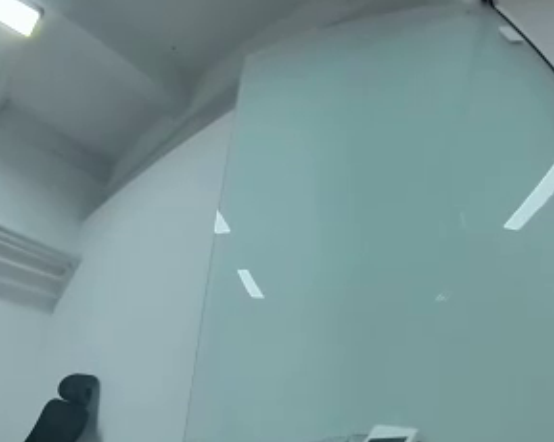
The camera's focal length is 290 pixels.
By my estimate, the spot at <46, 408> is 1022 millimetres from the camera.
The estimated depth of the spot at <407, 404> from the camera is 365 millimetres.
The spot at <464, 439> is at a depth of 306 millimetres.
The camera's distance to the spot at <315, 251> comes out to 567 millimetres.
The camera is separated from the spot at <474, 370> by 355 millimetres.
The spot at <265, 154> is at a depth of 779 millimetres.
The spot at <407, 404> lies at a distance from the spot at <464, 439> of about 99 millimetres.
